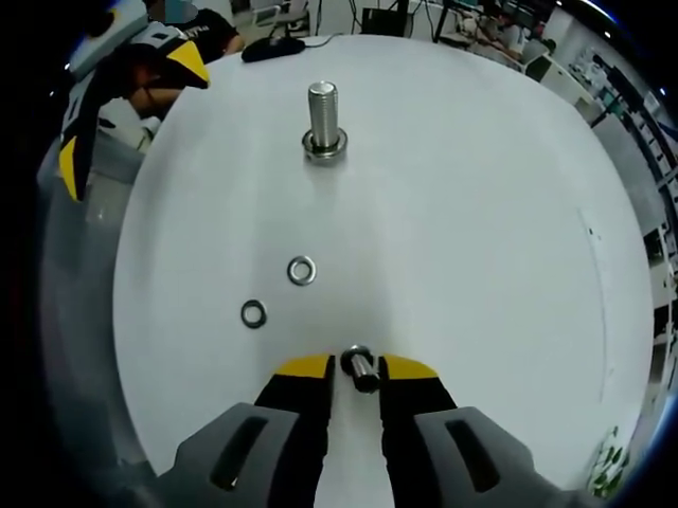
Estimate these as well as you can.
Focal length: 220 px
Is point [313, 121] more than 6cm from where the picture was taken? Yes or no?
Answer:
Yes
Find the distance between point [349, 218] and the camera. (in centimetres)
Answer:
15.6cm
Which object, point [371, 83] or point [532, 272], has more distance to the camera?
Answer:
Point [371, 83]
What's the camera depth reading for point [292, 294], in centimetres?
Answer:
14.1cm
I want to know how far point [313, 121] is from point [349, 218]. (in centimetres)
Answer:
7.5cm
How far into the scene is point [503, 105], counting from the camera, in centimetres?
Answer:
22.2cm
Distance, point [360, 307] to point [292, 294], in centimetres?
Answer:
4.4cm
